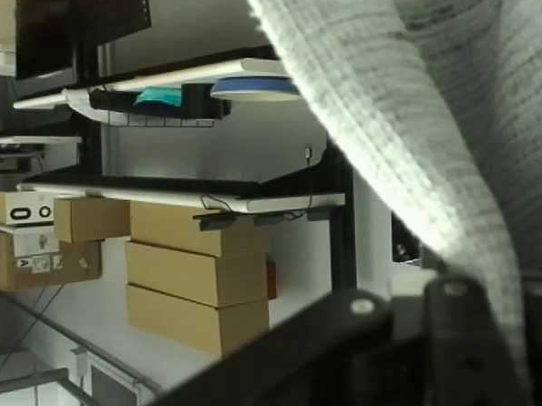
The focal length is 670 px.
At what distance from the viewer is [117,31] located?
2.134 meters

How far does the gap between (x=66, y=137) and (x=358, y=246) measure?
6.170ft

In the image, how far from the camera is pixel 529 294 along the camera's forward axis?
12.4cm

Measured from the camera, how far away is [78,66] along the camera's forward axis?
2.535m

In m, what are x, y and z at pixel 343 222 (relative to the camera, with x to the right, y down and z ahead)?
(0.189, 0.050, 1.712)

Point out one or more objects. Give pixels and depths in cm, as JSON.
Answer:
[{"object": "white box", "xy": [25, 205], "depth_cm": 277.9}]

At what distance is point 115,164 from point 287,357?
9.692ft

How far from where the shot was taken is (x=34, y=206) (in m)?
2.787

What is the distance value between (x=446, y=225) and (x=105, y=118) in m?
2.206

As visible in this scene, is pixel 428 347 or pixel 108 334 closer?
pixel 428 347

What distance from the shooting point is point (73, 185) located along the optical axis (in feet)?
7.581

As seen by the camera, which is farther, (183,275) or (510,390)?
(183,275)

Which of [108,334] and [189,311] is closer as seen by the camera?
[189,311]

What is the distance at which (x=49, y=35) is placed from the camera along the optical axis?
2.666 meters

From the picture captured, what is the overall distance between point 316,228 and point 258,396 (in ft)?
5.949

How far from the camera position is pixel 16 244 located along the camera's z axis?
3.095 m

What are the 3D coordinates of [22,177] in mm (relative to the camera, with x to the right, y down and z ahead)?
(-1379, -150, 3872)

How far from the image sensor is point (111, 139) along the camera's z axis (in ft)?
9.850
